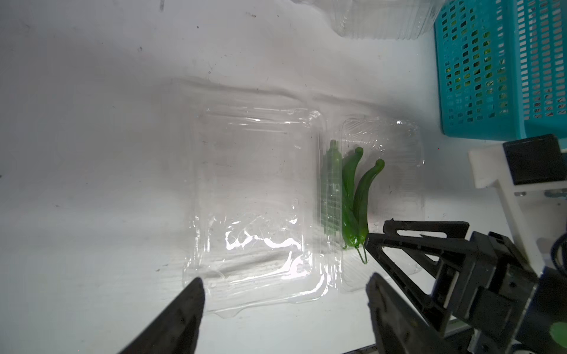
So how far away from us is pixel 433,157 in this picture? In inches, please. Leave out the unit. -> 13.6
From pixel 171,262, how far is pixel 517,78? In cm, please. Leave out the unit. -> 43.9
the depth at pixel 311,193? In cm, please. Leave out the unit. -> 24.4
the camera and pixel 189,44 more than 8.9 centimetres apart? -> Yes.
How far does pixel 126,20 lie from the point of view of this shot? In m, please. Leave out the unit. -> 0.171
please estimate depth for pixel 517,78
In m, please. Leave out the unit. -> 0.245
